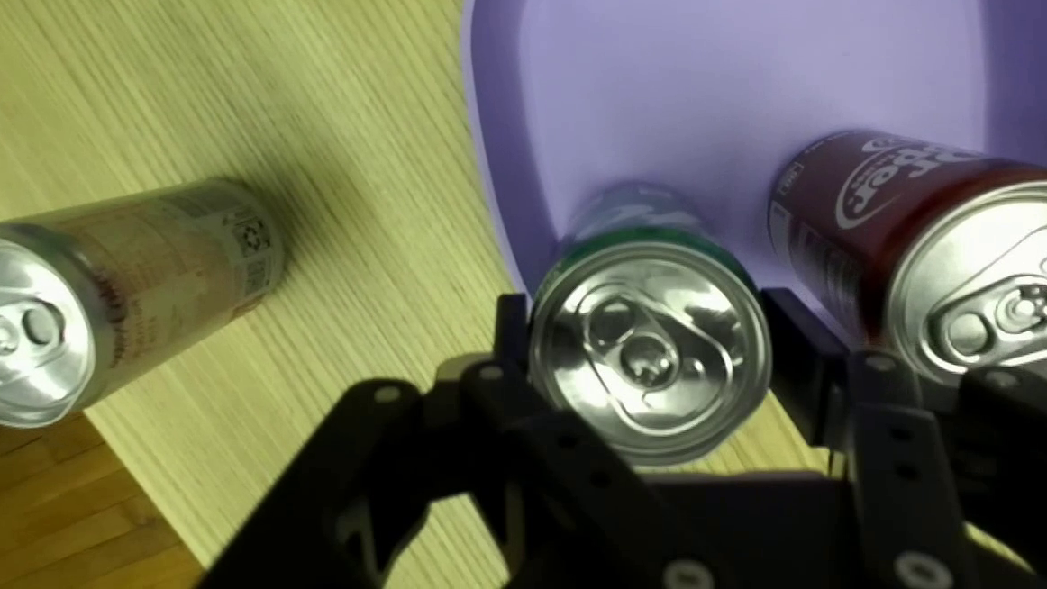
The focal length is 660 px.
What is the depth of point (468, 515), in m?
0.292
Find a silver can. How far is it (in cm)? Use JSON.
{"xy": [144, 287], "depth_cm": 18.9}
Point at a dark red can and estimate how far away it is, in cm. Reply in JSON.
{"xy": [942, 256], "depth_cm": 13.8}
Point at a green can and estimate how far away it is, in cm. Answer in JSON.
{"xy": [650, 355], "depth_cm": 15.4}
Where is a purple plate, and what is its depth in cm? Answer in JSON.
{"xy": [734, 58], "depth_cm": 23.1}
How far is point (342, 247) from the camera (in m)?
0.270
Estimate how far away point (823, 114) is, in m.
0.232
